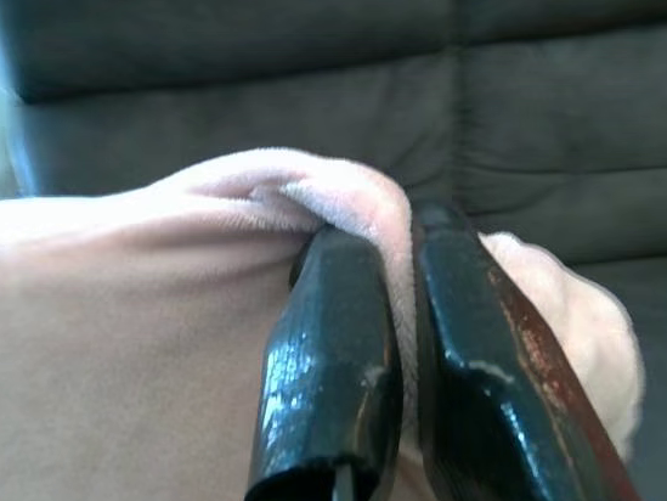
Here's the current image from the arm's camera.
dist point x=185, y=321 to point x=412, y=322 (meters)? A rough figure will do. I get 0.05 meters.
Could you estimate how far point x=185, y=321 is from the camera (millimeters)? Somewhere near 96 millimeters.
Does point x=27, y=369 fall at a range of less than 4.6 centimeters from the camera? no
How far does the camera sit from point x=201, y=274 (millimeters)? That's 96 millimeters.
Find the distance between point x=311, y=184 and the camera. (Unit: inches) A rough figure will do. That's 3 inches.
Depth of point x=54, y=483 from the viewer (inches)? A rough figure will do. The depth is 4 inches.
